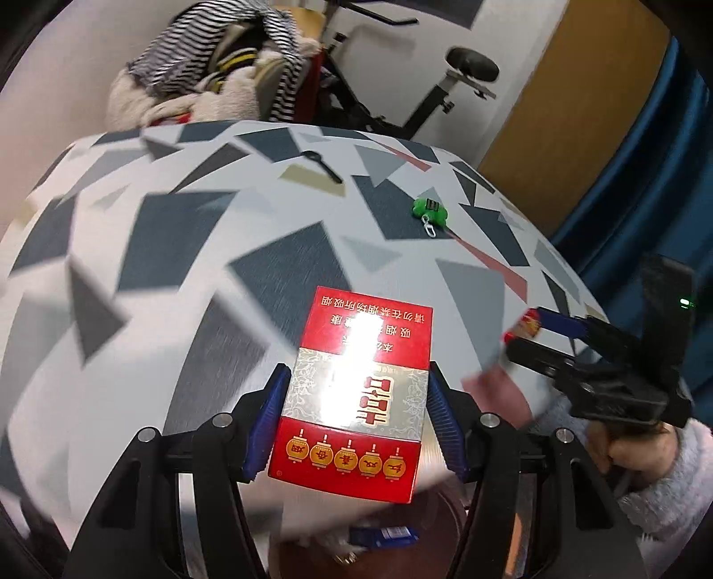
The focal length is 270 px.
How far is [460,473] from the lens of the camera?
0.200ft

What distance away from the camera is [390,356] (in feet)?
0.34

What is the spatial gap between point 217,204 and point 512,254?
0.41 metres

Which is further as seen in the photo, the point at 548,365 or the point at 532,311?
the point at 532,311

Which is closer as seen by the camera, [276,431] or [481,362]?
[276,431]

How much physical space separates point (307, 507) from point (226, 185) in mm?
321

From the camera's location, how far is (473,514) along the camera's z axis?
0.04 m

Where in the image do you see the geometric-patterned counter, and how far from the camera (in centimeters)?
(133, 249), 19.1 centimeters

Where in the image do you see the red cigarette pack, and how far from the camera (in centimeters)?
[356,392], 9.6 centimeters

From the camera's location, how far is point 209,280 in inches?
7.85

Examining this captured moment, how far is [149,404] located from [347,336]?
140 millimetres

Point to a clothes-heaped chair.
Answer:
(222, 84)

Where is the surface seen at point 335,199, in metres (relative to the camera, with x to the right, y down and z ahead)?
(-0.023, -0.117, 0.317)

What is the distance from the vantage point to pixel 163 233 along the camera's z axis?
0.21 metres

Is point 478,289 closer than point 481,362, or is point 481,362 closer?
point 481,362

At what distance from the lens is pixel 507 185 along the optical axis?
631mm

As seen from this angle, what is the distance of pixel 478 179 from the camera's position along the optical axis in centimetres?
55.8

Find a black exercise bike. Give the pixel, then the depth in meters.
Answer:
(427,103), 0.806 meters

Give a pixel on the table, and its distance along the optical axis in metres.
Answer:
(178, 267), 0.197 metres

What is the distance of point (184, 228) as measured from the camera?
223 millimetres

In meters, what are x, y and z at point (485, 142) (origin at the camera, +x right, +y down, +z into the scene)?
(0.607, -0.712, 1.021)

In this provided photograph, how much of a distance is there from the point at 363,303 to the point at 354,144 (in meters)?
0.44
